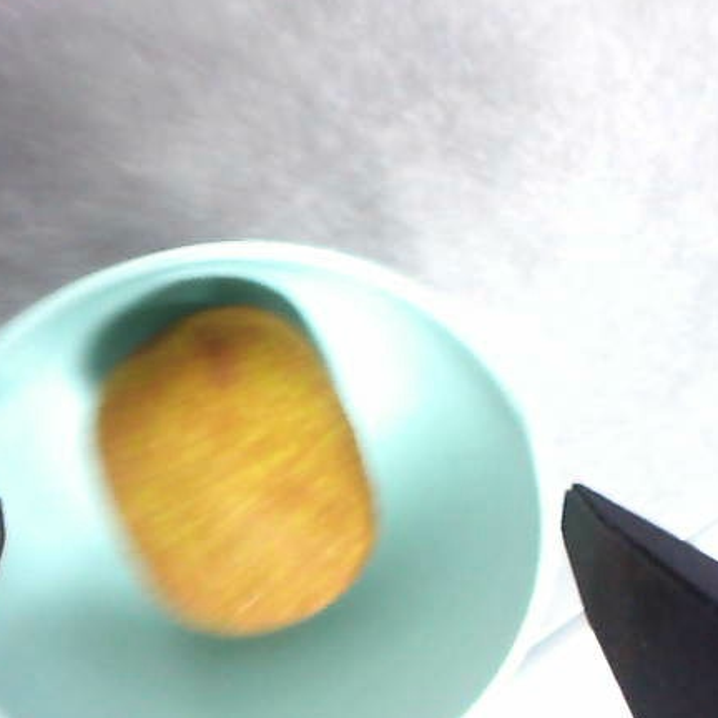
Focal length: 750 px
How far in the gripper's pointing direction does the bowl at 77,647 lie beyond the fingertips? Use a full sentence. Along the tool axis, the bowl at 77,647 sits beyond the tool tip by 3.2 cm.
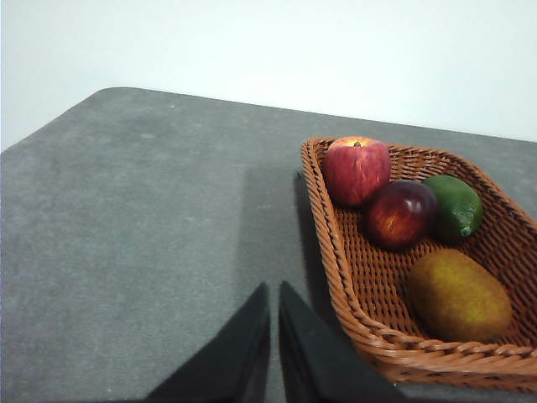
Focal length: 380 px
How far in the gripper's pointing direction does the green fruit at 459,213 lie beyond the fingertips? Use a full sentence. Along the tool axis, the green fruit at 459,213 sits beyond the tool tip by 21.5 cm.
